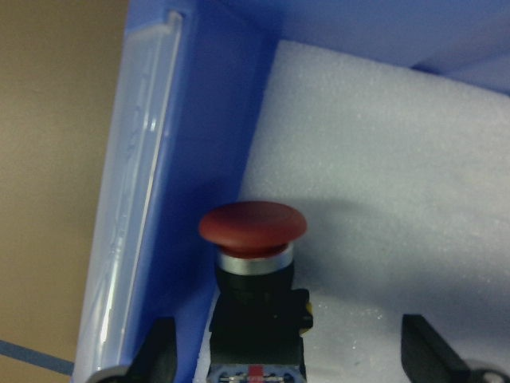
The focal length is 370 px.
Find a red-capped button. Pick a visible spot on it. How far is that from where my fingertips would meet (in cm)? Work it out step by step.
Where the fingertips would meet: pixel (285, 325), depth ≈ 16.0 cm
Red-capped button: pixel (252, 229), depth ≈ 12.3 cm
Forward = object depth − fingertip depth = 12.3 − 16.0 = -3.7 cm
Right of the fingertips ≈ -1.4 cm
Down from the fingertips ≈ -4.5 cm
Straight-line distance = √(forward² + right² + down²) = √((-3.7)² + (-1.4)² + (-4.5)²) = 6.0 cm
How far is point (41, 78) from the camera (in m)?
0.18
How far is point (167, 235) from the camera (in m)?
0.13
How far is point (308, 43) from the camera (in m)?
0.14
